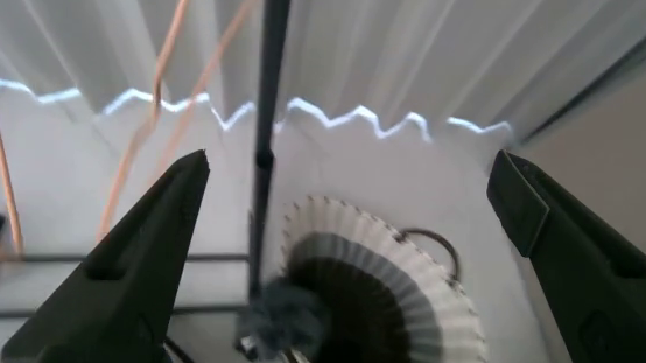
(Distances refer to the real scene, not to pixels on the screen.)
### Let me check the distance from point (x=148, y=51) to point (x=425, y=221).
About 1.02 m, straight-line.

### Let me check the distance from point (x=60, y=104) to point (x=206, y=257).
About 0.71 m, straight-line.

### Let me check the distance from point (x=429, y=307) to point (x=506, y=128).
About 0.98 m, straight-line.

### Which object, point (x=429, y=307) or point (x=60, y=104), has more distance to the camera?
The farther one is point (x=60, y=104).

